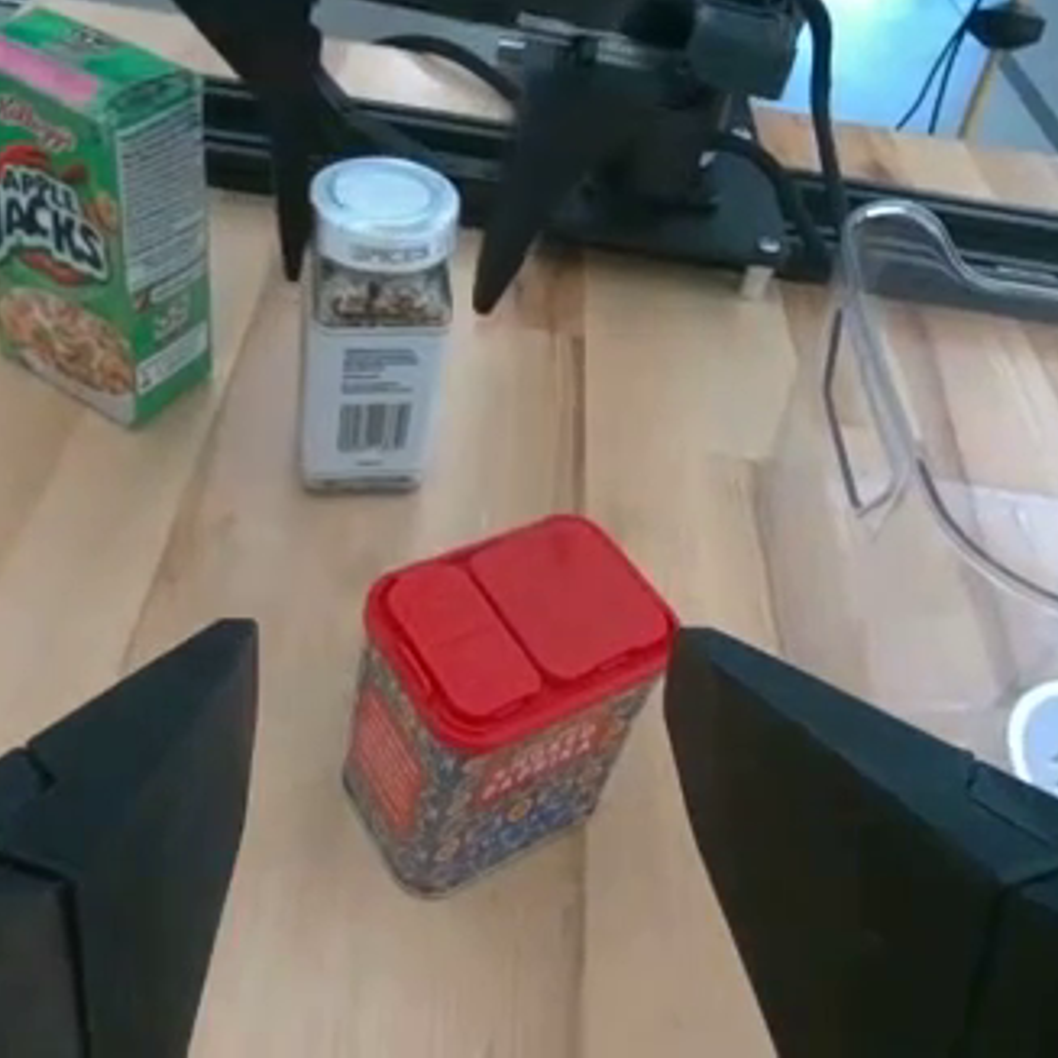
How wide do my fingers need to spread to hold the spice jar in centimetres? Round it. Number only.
5

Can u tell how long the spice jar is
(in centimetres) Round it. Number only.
11

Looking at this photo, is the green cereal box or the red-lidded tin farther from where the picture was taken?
green cereal box

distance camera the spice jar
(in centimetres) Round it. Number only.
32

